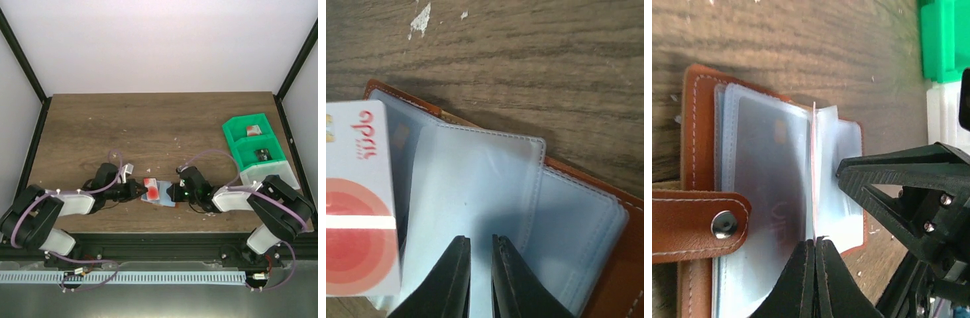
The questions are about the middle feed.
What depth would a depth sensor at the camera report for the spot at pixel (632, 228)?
8.0 centimetres
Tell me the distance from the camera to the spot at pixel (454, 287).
6.3 centimetres
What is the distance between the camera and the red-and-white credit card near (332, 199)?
10.7 centimetres
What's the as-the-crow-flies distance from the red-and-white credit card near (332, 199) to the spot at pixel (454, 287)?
7.3 centimetres
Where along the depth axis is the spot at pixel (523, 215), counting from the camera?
9.3 centimetres
